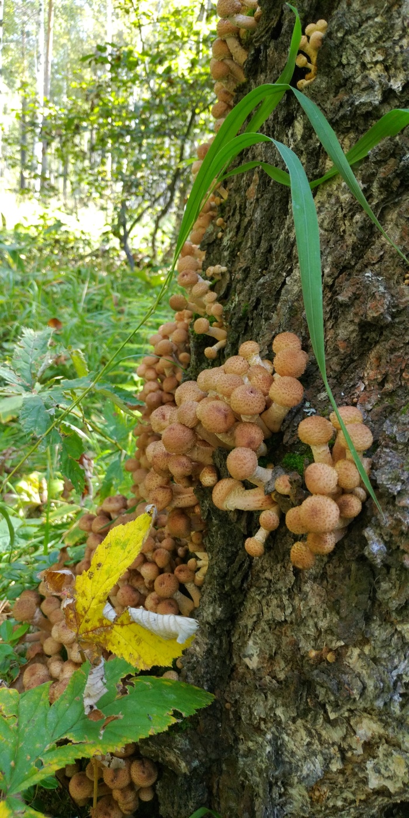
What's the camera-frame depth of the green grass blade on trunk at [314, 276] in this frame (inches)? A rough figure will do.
Roughly 13 inches.
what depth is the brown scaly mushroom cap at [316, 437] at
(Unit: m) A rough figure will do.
Roughly 0.39 meters from the viewpoint.
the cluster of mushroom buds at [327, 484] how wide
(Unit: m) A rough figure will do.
My estimate is 0.05 meters.
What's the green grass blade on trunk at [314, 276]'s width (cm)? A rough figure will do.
Somewhere near 1 centimeter.
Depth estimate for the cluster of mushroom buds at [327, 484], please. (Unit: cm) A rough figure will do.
About 38 centimeters.
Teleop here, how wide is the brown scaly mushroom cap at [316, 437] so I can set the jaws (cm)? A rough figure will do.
Something like 2 centimeters.
